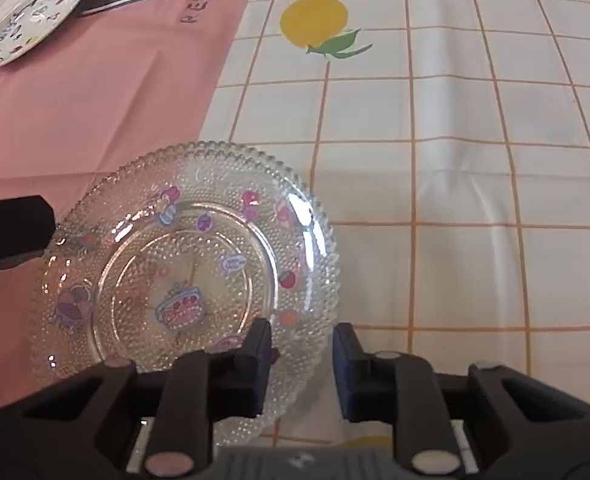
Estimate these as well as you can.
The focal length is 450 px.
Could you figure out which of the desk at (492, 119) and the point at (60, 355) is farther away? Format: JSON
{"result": "desk at (492, 119)"}

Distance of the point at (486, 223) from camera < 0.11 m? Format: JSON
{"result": false}

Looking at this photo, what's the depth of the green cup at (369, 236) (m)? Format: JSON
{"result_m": null}

